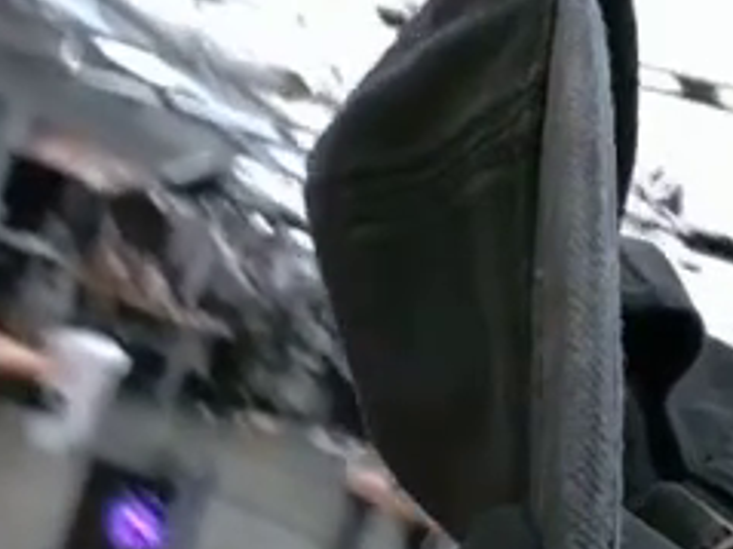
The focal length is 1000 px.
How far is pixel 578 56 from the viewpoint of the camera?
11.9cm

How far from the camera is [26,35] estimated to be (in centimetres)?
534.8

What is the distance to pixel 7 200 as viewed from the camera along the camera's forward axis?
16.973 feet

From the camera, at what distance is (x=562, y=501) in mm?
90

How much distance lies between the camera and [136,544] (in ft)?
8.481

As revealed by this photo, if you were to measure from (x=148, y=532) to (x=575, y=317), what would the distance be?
8.654 feet

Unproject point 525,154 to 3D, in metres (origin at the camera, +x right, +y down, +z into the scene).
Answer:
(0.020, -0.015, 0.126)

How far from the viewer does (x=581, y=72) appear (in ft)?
0.386

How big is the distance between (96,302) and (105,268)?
17.5cm

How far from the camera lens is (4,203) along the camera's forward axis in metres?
5.167

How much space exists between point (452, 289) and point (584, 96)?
0.034m

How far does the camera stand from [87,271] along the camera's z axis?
5069 mm

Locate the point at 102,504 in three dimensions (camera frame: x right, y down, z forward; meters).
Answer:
(-0.687, 0.606, 2.599)

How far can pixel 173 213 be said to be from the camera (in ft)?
16.727

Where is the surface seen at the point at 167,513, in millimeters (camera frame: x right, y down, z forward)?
(-521, 632, 2596)

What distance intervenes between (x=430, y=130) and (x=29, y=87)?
217.52 inches

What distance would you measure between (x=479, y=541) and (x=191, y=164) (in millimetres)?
5126
